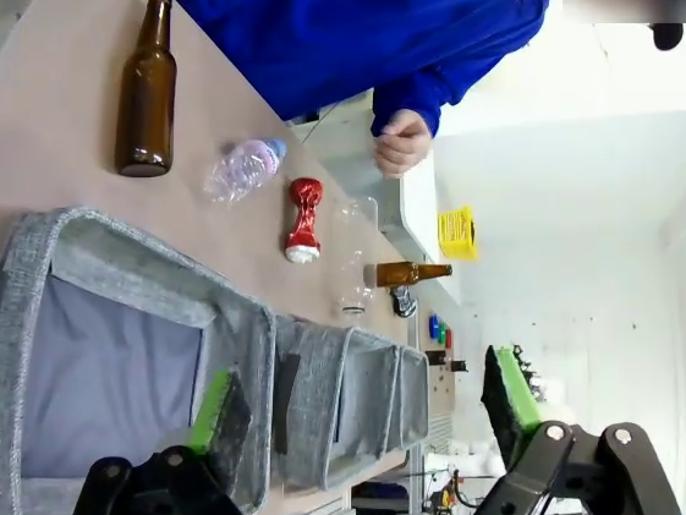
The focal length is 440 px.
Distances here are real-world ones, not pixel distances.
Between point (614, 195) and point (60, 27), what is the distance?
129.95 inches

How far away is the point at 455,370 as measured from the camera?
315.6 cm

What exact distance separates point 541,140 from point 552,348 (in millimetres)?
1920

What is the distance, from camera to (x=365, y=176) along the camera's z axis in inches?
90.91

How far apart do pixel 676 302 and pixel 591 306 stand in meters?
0.802

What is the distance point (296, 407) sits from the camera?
52.2 cm

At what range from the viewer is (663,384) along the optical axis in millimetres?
2922

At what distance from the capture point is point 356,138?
7.768ft

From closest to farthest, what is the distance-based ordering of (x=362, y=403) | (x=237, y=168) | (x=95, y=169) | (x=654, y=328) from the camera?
(x=95, y=169) < (x=237, y=168) < (x=362, y=403) < (x=654, y=328)

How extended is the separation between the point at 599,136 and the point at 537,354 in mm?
1993

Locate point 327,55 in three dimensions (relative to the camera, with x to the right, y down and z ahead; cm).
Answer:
(-2.3, -29.4, 60.2)

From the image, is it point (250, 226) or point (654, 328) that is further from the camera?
point (654, 328)

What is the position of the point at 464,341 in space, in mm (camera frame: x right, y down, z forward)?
(1054, 736, 3728)

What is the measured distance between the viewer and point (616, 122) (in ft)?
6.514

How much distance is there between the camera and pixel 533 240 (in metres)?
3.683

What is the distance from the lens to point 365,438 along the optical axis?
0.759 metres

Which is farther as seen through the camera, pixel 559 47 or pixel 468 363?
pixel 468 363
